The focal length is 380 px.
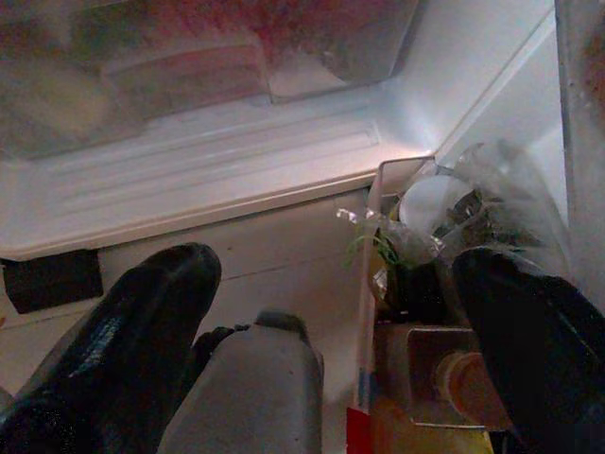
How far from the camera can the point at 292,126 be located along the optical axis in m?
0.492

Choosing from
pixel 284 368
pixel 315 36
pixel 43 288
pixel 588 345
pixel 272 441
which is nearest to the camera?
pixel 588 345

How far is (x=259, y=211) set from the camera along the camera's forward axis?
0.550m

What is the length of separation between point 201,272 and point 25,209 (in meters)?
0.517

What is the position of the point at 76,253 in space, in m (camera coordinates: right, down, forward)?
(-0.317, 0.039, 0.530)

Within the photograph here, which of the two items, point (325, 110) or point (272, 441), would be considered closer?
point (272, 441)

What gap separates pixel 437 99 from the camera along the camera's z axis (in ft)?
1.419

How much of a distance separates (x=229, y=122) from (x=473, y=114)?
291 mm

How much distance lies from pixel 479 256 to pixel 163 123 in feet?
1.561

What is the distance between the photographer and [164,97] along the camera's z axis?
0.481 metres

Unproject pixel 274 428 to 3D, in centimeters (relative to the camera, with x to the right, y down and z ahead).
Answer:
(-1.1, 7.9, 14.7)

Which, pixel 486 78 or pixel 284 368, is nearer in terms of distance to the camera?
pixel 284 368

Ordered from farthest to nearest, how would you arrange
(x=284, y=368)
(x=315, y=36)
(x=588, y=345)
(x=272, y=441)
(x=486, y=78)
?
(x=315, y=36) → (x=486, y=78) → (x=284, y=368) → (x=272, y=441) → (x=588, y=345)

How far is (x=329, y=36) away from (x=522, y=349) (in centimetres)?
43.5

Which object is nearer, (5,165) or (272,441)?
(272,441)

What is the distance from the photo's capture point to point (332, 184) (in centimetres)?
52.9

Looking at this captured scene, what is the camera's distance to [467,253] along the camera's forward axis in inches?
3.92

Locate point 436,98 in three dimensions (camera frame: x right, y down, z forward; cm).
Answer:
(15.1, -14.4, 43.5)

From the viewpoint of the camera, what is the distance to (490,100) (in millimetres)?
325

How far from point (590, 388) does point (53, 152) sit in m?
0.572

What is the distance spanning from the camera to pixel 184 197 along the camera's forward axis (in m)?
0.507

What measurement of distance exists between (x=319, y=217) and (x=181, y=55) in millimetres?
272

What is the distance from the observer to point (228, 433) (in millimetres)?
142
